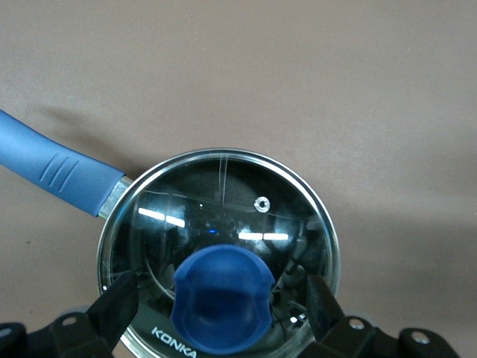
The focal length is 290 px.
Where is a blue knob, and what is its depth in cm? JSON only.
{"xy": [224, 299], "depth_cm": 15.9}
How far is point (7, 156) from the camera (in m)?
0.18
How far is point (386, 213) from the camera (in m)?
0.30
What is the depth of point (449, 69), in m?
0.30
